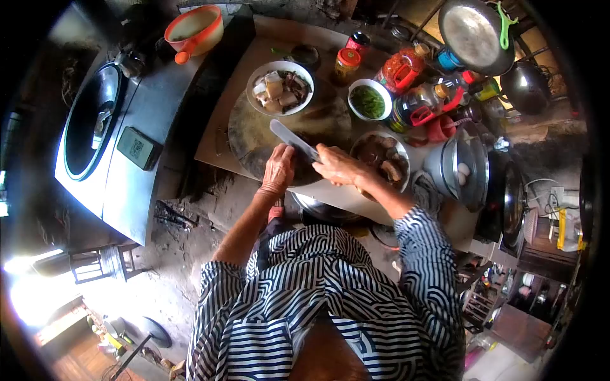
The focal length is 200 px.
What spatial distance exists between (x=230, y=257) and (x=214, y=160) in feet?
1.024

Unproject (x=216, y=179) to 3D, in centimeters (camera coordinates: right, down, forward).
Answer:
(-50.3, -10.8, 113.0)

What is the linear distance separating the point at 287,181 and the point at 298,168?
68 mm

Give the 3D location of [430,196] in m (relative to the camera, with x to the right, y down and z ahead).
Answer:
(0.416, 0.000, 0.507)

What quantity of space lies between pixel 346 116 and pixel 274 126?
20.4 cm

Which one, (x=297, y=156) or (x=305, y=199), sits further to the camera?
(x=305, y=199)

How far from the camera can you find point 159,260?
1.206 meters

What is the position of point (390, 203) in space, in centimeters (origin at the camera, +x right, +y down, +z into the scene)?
(15.9, 1.2, 30.7)

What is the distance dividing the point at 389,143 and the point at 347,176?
28.6cm

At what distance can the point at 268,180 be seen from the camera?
42.7 centimetres

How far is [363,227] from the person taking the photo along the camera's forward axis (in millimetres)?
1038

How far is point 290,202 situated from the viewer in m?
1.226

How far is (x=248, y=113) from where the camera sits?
0.478 m

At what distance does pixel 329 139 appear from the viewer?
495 mm

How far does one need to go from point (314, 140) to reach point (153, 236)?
146.5 cm

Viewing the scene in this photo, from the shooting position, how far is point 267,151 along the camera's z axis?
1.587 feet

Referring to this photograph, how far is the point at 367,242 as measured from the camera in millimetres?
1258

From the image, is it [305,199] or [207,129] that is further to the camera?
[305,199]

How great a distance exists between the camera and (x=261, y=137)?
0.484 metres

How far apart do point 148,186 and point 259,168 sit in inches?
12.23
